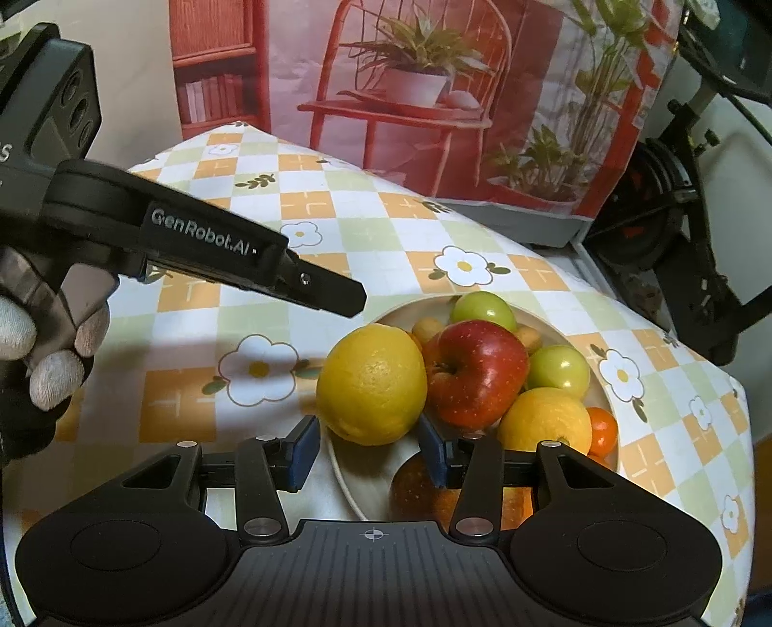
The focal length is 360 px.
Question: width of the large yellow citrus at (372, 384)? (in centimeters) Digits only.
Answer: 5.2

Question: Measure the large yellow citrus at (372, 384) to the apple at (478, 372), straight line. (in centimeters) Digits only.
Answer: 5.6

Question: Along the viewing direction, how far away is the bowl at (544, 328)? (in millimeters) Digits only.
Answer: 250

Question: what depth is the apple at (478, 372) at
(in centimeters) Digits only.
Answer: 17.5

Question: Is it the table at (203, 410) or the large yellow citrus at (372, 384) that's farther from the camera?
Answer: table

